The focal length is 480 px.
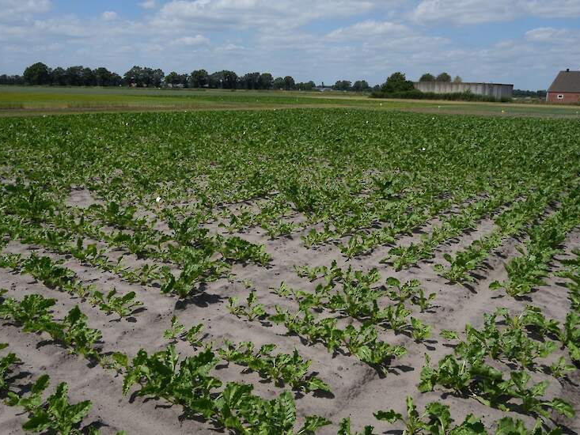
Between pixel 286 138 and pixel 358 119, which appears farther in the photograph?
pixel 358 119

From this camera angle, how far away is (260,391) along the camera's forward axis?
13.7ft

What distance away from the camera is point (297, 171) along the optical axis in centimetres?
1407

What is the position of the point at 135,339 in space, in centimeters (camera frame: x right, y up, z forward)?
(-162, -128, 497)

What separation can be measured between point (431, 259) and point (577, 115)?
60439 millimetres

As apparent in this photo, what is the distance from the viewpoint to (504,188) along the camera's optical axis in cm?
1268

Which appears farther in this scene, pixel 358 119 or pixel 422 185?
pixel 358 119

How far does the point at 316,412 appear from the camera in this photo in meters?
3.97

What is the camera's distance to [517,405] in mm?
4120

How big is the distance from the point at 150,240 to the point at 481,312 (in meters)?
4.81

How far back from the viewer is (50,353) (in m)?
4.66

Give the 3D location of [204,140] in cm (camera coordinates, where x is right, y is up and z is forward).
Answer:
(-365, 329, 2028)

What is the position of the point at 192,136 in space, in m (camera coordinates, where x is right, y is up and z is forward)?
(-4.47, 3.72, 21.79)

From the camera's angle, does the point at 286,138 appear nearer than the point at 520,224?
No

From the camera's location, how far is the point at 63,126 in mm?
23646

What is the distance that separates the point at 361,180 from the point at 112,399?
33.3 ft

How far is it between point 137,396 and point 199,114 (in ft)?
113

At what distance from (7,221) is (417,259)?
6.87 meters

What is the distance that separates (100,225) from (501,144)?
1849 cm

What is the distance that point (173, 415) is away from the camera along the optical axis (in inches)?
152

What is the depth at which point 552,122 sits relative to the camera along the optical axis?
38.3m

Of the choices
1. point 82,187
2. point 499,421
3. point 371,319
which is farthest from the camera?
point 82,187

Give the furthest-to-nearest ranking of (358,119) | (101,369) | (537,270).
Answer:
(358,119)
(537,270)
(101,369)
